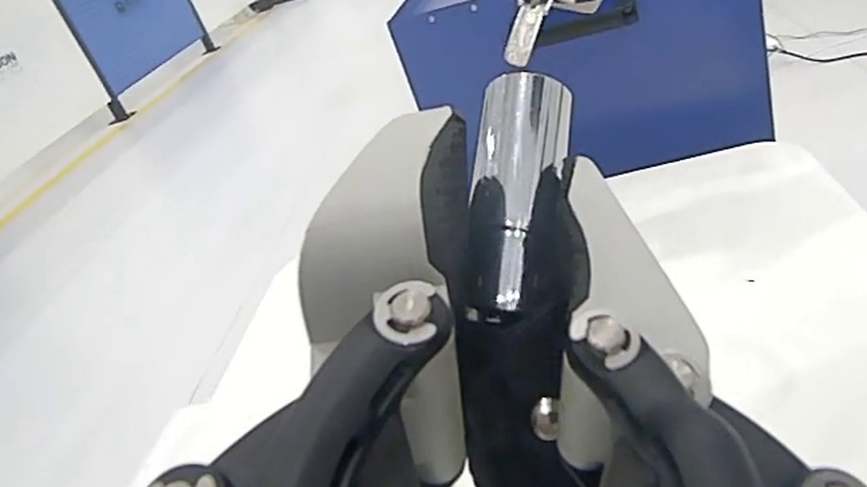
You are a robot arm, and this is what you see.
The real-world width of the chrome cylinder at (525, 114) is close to 1.6 centimetres.
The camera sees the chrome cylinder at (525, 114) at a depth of 13.0 centimetres.
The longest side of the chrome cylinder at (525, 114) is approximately 4.9 centimetres.
